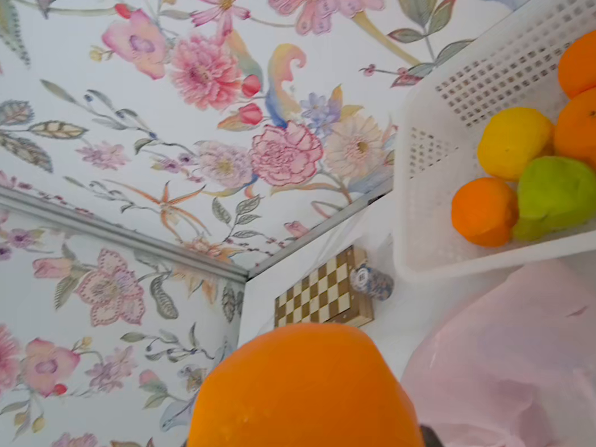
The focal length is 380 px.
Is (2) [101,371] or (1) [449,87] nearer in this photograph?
(1) [449,87]

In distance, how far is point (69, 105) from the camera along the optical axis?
620mm

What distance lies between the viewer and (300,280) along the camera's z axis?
2.602 ft

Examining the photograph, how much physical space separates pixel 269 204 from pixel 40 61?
42.7 centimetres

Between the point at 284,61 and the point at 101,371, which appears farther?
the point at 101,371

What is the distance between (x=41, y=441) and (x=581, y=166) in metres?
0.919

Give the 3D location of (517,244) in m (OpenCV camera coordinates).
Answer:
(0.249, 0.022, 0.422)

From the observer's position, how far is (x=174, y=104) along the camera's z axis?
606mm

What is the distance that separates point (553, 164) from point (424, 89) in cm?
20.0

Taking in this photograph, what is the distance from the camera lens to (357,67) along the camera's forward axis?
53.1 cm

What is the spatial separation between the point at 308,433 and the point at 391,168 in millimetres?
640

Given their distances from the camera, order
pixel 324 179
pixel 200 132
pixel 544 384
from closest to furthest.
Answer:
pixel 544 384 < pixel 200 132 < pixel 324 179

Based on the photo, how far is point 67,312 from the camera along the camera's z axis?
802 millimetres

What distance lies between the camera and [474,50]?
0.448 metres

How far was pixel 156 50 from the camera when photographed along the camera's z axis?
20.98 inches

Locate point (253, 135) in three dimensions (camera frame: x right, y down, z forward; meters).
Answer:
(-0.074, -0.138, 0.649)

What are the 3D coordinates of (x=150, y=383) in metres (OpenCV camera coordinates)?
(-0.325, 0.332, 0.847)

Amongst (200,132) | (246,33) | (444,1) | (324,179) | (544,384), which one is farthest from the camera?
(324,179)

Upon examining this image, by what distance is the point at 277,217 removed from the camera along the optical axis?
83.3 cm

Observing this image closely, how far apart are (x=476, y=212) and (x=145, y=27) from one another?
0.463 m

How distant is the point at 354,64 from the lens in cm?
52.7

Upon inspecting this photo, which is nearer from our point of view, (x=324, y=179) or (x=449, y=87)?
(x=449, y=87)

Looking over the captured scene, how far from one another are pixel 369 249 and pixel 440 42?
30.4cm
